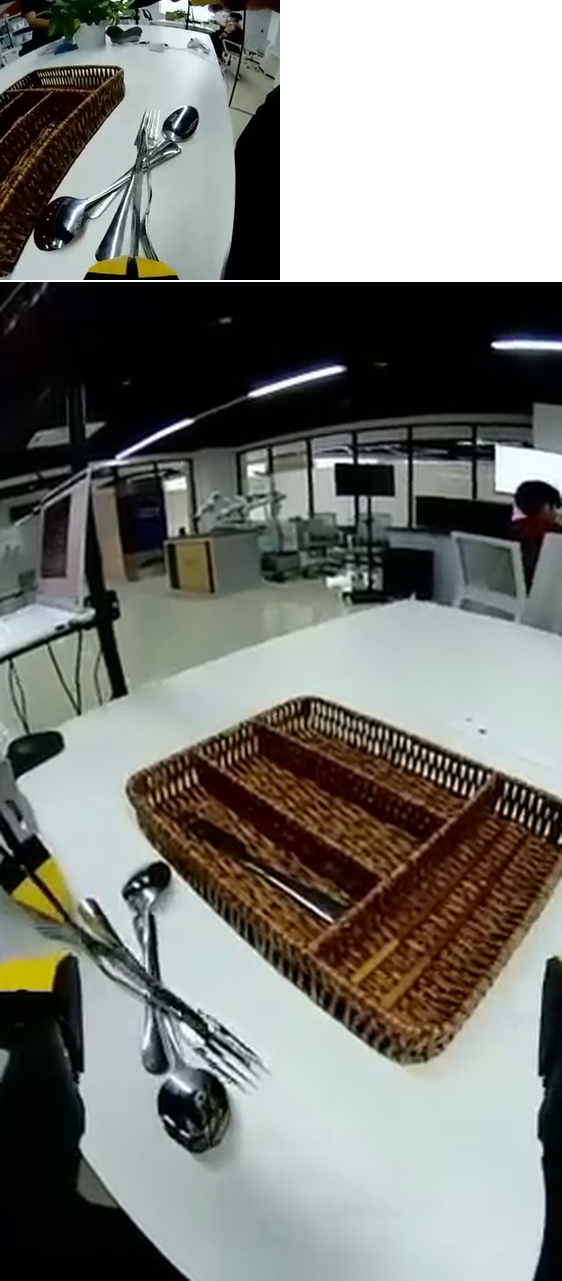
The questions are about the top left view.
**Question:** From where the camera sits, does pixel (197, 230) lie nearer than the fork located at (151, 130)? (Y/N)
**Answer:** Y

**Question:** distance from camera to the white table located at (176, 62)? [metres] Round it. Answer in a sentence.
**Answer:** The white table located at (176, 62) has a depth from the camera of 0.48 m.

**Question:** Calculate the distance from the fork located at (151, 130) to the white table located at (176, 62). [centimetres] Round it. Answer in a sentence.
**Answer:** The real-world distance between the fork located at (151, 130) and the white table located at (176, 62) is approximately 35 cm.

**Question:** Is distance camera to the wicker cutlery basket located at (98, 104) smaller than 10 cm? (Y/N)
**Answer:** N

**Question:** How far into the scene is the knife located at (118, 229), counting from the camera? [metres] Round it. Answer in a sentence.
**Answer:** The estimated depth of the knife located at (118, 229) from the camera is 0.13 m.

